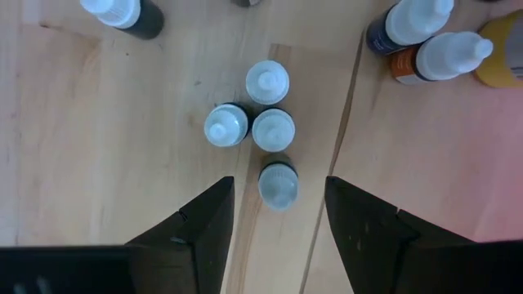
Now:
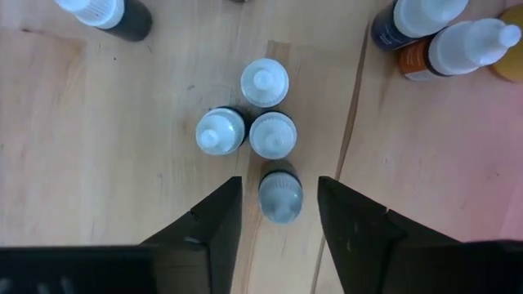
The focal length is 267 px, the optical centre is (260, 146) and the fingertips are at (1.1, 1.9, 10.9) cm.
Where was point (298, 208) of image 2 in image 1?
[294, 195]
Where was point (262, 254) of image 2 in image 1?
[260, 237]
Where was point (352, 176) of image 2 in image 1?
[345, 170]
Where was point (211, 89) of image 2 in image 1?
[216, 86]
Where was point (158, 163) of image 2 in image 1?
[166, 154]
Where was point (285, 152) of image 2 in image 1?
[284, 145]
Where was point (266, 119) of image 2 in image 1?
[268, 115]
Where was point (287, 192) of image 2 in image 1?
[284, 182]
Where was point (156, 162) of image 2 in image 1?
[164, 153]
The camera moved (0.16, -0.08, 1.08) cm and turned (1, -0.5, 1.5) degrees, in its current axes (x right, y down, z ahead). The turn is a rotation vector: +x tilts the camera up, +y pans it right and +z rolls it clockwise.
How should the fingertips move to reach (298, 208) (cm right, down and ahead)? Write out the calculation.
Same point in image 1: (294, 195)
Lens distortion: small
Without the rotation = (294, 195) rotated by (-1, 0.5, -1.5) degrees = (298, 199)
Parallax in y = 199 - 208 = -9 px, too small to triangulate
Estimated depth: about 9.6 cm
Right of the camera = (x - centre x) * depth / focal length = (298 - 260) * 9.6 / 267 = 1.4 cm
Down from the camera = (y - centre y) * depth / focal length = (208 - 146) * 9.6 / 267 = 2.2 cm
Offset = (right, down, depth) - fingertips = (1.4, 2.2, 9.6) - (1.1, 1.9, 10.9) = (0.3, 0.3, -1.3) cm
Between the fingers? yes
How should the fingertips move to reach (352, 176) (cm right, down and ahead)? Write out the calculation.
Same point in image 1: (345, 170)
Lens distortion: small
Without the rotation = (345, 170) rotated by (-1, 0.5, -1.5) degrees = (348, 173)
Parallax in x = 348 - 352 = -4 px, too small to triangulate
Estimated depth: about 13.3 cm
Right of the camera = (x - centre x) * depth / focal length = (352 - 260) * 13.3 / 267 = 4.6 cm
Down from the camera = (y - centre y) * depth / focal length = (176 - 146) * 13.3 / 267 = 1.5 cm
Offset = (right, down, depth) - fingertips = (4.6, 1.5, 13.3) - (1.1, 1.9, 10.9) = (3.5, -0.4, 2.4) cm
Between the fingers? no
